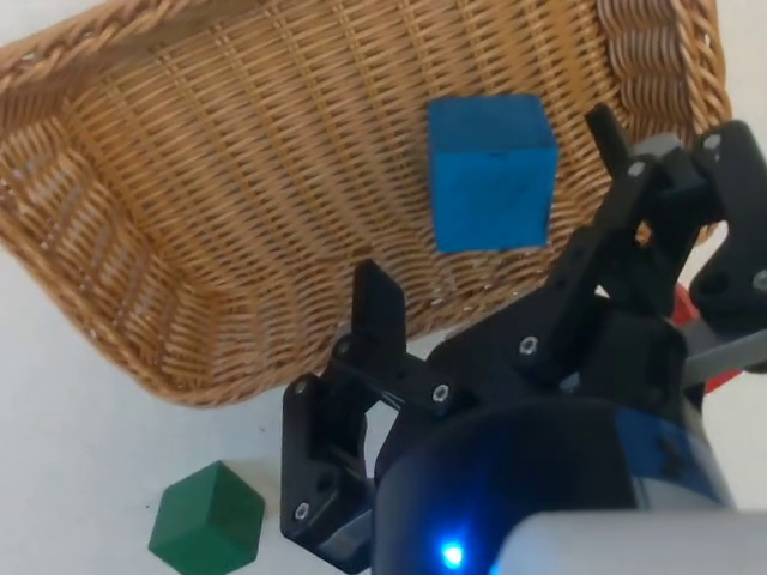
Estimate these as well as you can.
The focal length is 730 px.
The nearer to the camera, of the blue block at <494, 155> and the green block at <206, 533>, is the blue block.
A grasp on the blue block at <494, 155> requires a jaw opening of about 50 mm.
